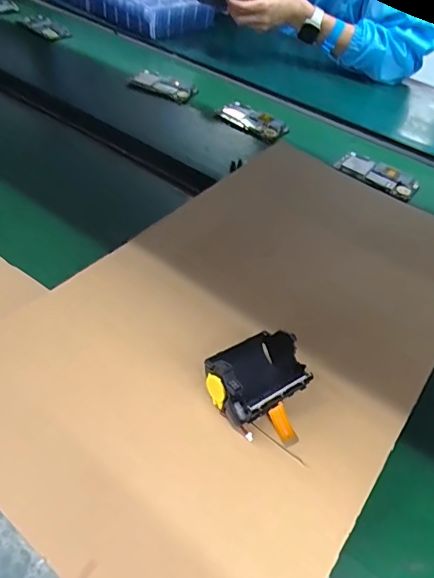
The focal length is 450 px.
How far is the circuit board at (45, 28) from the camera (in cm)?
88.4
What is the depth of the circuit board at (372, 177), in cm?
68.7
